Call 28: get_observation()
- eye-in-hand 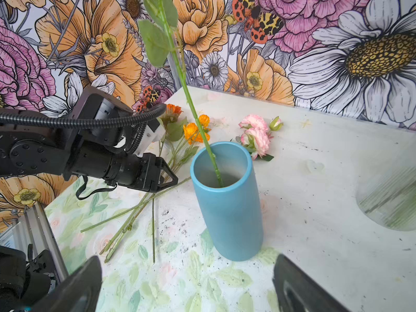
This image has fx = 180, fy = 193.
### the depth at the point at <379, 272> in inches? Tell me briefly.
Looks like 11.6 inches.

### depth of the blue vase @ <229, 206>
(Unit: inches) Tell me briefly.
It's roughly 7.7 inches from the lens.

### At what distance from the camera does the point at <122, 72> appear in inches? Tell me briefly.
Roughly 24.5 inches.

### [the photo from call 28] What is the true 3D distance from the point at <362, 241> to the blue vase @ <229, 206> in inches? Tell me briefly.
I'd say 11.1 inches.

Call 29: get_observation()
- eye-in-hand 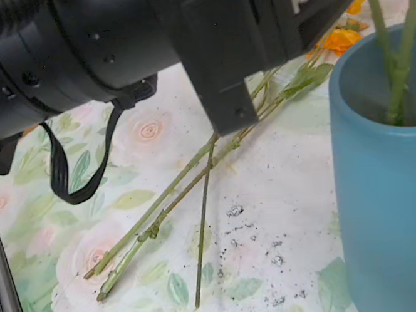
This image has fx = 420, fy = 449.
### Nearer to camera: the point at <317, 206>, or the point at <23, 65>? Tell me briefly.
the point at <23, 65>

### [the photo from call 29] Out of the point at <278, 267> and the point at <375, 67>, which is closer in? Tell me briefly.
The nearer one is the point at <375, 67>.

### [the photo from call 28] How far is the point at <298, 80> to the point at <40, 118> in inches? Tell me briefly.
~23.4 inches

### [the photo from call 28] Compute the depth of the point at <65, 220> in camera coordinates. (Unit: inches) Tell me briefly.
Roughly 18.0 inches from the viewpoint.

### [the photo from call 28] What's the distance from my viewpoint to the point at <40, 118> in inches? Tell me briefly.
It's about 7.0 inches away.

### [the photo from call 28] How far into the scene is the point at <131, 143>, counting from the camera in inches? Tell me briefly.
Approximately 10.5 inches.

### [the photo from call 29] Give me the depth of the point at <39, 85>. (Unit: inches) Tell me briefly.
It's about 5.0 inches away.

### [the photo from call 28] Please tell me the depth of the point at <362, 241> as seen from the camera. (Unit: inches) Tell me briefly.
Estimated at 12.7 inches.

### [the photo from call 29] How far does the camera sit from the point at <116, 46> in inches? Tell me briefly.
Depth: 4.8 inches.

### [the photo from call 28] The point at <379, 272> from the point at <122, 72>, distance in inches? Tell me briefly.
roughly 31.7 inches

